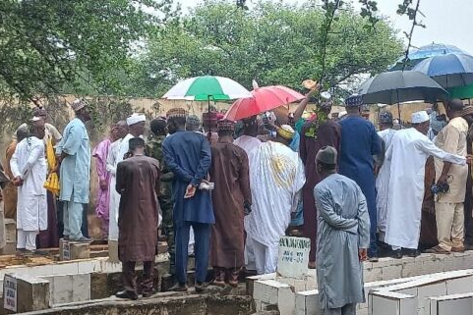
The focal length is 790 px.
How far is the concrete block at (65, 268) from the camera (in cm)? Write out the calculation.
Endpoints: (47, 269), (83, 266)
Actual span ≈ 38.2 cm
Span in pixels = √((83 - 47)² + (269 - 266)²) = 36 px
Depth = focal length × actual span / span in pixels = 790 × 38.2 / 36 = 838.3 cm
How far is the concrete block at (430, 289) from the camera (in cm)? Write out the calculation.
Endpoints: (417, 293), (446, 287)
Actual span ≈ 27.5 cm
Span in pixels = √((446 - 417)² + (293 - 287)²) = 30 px
Depth = focal length × actual span / span in pixels = 790 × 27.5 / 30 = 724.2 cm
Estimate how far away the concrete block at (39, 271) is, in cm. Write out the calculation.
Endpoints: (23, 272), (52, 269)
Actual span ≈ 30.9 cm
Span in pixels = √((52 - 23)² + (272 - 269)²) = 29 px
Depth = focal length × actual span / span in pixels = 790 × 30.9 / 29 = 841.8 cm
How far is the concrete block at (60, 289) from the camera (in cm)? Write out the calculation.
Endpoints: (61, 275), (61, 303)
Actual span ≈ 28.2 cm
Span in pixels = 303 - 275 = 28 px
Depth = focal length × actual span / span in pixels = 790 × 28.2 / 28 = 795.6 cm
